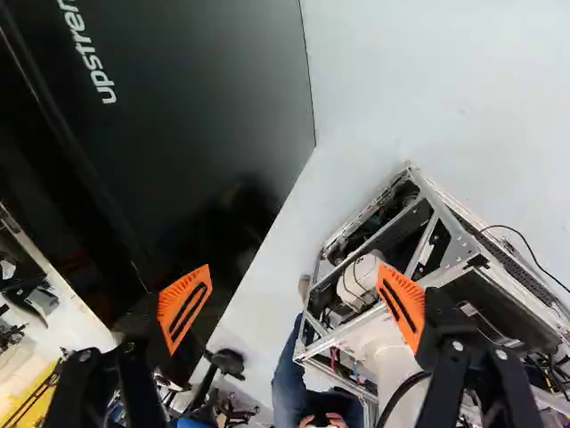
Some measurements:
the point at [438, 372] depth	0.09 meters
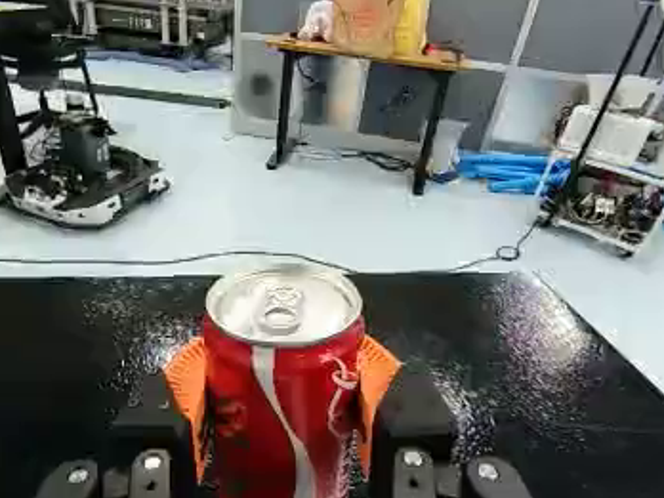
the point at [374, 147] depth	3.13 meters
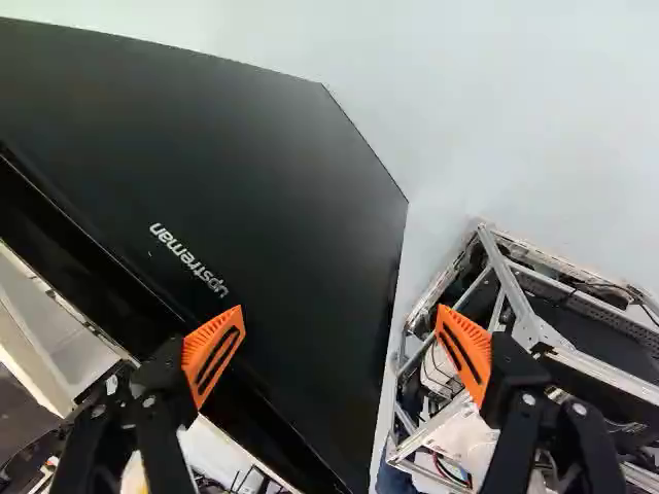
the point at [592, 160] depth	0.64 meters
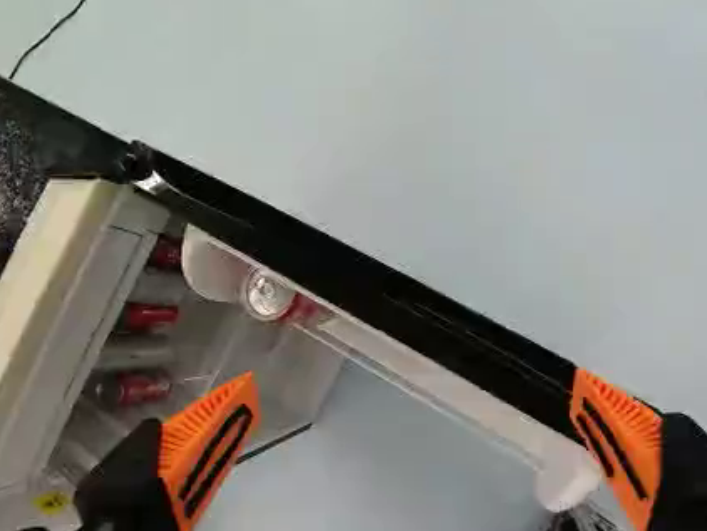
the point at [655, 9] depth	0.98 meters
